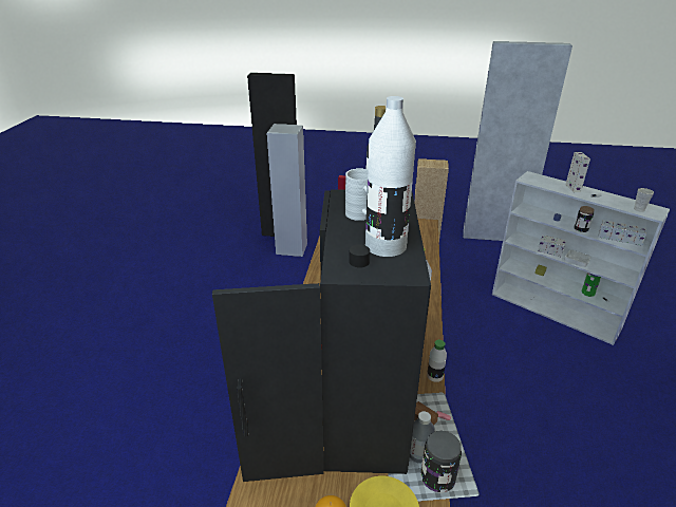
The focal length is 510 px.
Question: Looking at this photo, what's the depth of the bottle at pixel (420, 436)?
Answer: Seen from the camera, the bottle at pixel (420, 436) lies at a depth of 124.3 cm.

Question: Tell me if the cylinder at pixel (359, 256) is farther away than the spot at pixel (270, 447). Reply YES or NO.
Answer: NO

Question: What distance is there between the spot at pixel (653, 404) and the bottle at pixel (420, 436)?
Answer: The actual distance between the spot at pixel (653, 404) and the bottle at pixel (420, 436) is close to 179.5 cm.

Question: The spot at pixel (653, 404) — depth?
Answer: The distance from the camera to the spot at pixel (653, 404) is 243.7 cm.

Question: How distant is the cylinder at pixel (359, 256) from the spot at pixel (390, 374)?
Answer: Taking depth into account, the spot at pixel (390, 374) and the cylinder at pixel (359, 256) are 27.8 cm apart.

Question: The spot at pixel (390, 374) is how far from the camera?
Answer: From the lens, the spot at pixel (390, 374) is about 108.4 cm away.

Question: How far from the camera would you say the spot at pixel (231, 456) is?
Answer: The spot at pixel (231, 456) is at a depth of 218.9 cm.

